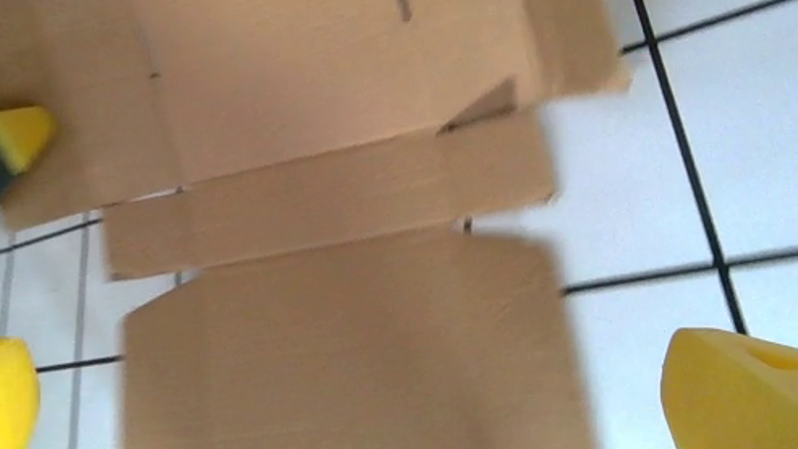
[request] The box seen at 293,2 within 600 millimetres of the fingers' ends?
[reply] Yes.
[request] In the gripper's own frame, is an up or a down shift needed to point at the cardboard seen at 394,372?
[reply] Down.
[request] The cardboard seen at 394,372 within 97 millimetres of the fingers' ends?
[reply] No.
